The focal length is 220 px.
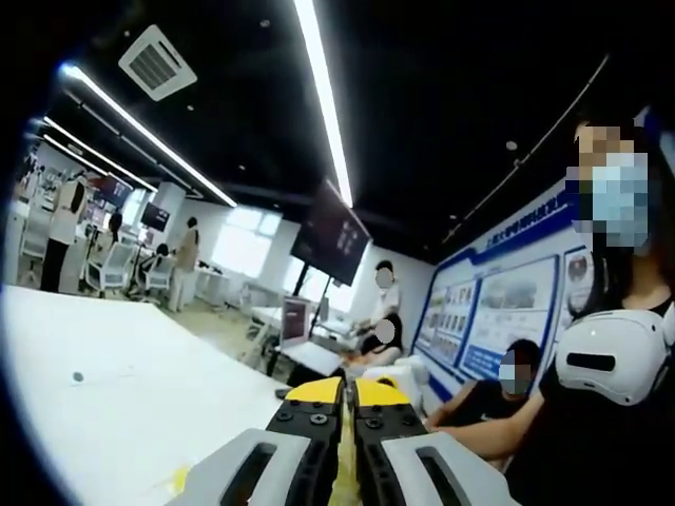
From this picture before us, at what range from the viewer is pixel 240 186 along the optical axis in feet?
13.410

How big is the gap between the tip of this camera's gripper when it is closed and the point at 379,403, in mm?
50

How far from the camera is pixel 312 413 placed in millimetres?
70

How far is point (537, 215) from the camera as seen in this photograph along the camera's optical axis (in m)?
1.430

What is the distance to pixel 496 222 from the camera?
89.98 inches

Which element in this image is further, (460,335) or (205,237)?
(205,237)

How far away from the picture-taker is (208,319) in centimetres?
320.3

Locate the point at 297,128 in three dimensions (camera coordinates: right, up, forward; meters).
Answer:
(-0.651, 1.861, 2.313)

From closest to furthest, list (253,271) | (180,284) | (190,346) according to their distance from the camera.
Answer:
1. (190,346)
2. (180,284)
3. (253,271)

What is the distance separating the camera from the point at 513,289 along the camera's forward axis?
1613mm

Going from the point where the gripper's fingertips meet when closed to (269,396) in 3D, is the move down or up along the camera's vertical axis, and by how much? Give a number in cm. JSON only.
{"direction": "down", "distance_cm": 36.8}

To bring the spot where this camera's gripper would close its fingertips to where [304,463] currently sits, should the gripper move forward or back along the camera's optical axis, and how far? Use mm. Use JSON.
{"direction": "back", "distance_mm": 78}

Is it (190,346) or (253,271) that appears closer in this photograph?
(190,346)

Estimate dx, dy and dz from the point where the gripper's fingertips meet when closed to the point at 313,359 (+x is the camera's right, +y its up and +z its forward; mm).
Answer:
(-160, -330, 833)

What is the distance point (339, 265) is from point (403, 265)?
3704 mm

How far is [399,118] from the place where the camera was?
1765mm

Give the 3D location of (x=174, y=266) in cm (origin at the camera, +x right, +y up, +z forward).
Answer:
(-276.9, 15.7, 274.1)

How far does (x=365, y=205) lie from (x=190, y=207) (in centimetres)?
502.7

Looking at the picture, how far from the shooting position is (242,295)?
4.342m

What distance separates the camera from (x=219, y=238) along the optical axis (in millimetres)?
4840

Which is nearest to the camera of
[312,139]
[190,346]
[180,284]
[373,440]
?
[373,440]

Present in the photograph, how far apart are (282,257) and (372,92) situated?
12.856ft

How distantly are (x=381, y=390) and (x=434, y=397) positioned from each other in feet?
9.253

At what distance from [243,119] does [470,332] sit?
3.861m

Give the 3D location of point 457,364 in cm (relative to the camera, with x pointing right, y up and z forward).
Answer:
(118.9, -97.6, 214.0)

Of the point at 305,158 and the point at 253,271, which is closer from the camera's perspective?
the point at 305,158

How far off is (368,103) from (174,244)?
5919 mm
